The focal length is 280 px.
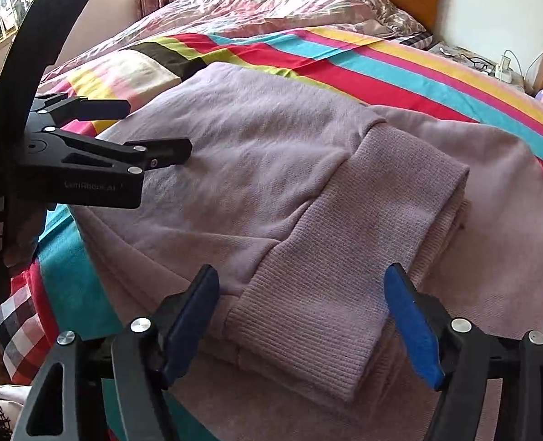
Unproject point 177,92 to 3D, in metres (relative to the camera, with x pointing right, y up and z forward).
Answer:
(-0.090, 0.116, 0.232)

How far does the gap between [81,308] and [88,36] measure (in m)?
2.232

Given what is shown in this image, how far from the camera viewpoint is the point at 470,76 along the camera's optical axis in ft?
0.966

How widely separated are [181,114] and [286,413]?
8.39 inches

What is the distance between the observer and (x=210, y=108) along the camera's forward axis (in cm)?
20.7

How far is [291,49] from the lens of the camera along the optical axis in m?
0.367

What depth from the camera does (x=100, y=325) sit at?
143mm

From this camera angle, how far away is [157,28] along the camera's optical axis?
44.19 inches

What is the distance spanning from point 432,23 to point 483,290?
151.7 centimetres

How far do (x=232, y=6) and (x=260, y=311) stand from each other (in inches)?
64.63

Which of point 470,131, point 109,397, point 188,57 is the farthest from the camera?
point 188,57

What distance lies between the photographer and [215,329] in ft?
0.372

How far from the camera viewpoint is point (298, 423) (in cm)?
9.7

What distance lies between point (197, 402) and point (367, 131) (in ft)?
0.547

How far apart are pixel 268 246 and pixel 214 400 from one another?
0.256 feet

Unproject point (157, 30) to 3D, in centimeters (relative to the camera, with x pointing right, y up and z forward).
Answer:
(-62.3, 95.1, 111.9)

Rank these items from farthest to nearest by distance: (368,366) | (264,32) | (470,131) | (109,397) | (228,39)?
(264,32)
(228,39)
(470,131)
(109,397)
(368,366)

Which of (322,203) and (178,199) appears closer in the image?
(322,203)

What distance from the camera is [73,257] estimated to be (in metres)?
0.175

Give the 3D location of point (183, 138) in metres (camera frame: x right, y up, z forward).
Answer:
(-0.060, 0.053, 0.176)

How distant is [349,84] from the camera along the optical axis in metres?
0.281

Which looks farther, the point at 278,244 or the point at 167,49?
the point at 167,49

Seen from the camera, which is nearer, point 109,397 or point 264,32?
point 109,397
